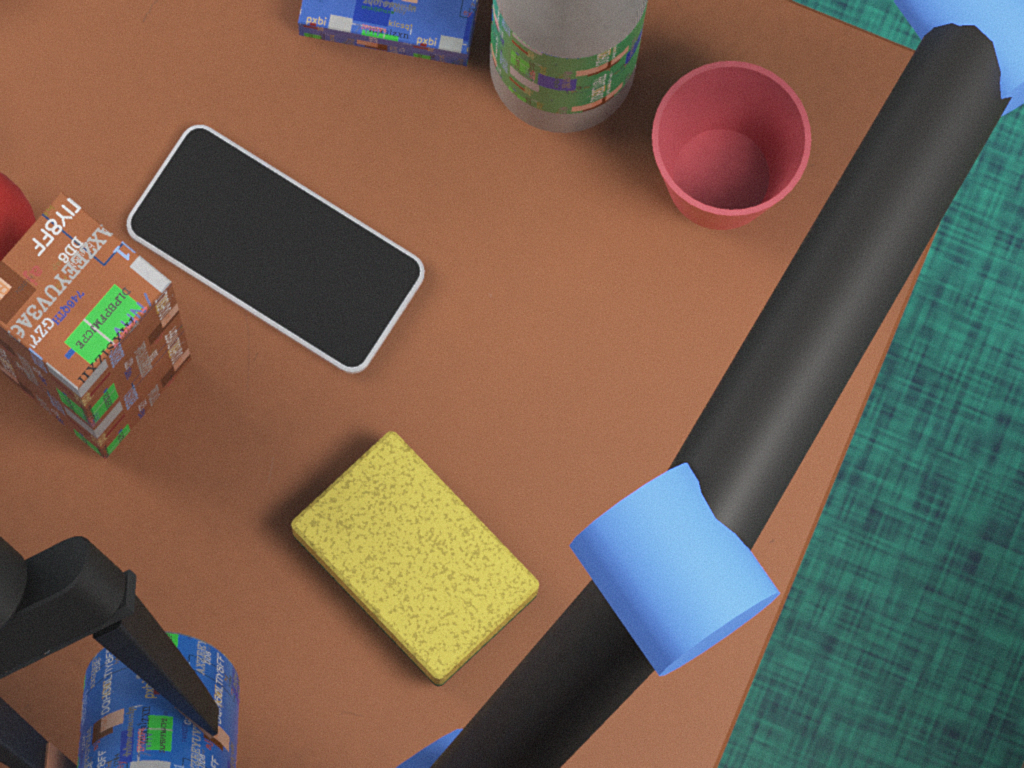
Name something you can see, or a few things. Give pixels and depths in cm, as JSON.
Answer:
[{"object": "box", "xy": [87, 326], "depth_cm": 217.5}, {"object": "cup", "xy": [730, 143], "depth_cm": 239.1}]

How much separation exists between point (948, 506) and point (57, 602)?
1.297m

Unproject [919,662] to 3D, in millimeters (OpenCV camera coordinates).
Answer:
(286, 195, 3231)

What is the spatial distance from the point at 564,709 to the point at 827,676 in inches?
53.51

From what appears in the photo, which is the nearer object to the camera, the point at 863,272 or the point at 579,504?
the point at 863,272

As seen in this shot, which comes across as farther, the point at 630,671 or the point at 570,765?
the point at 570,765

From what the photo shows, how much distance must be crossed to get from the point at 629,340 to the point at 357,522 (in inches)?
6.89

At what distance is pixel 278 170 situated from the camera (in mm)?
2381

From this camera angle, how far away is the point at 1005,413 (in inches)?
128.57

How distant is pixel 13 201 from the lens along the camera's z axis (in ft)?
7.609

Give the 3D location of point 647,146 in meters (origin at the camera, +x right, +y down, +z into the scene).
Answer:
(0.070, -0.123, 2.394)

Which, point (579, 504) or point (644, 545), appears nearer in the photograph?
point (644, 545)

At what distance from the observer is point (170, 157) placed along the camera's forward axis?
2.380 m

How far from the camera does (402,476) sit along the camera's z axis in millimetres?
2324

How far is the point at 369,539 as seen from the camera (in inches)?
91.25

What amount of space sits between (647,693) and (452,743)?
306mm

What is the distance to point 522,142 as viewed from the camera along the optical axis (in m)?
2.393

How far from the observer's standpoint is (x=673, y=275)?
2.381 meters
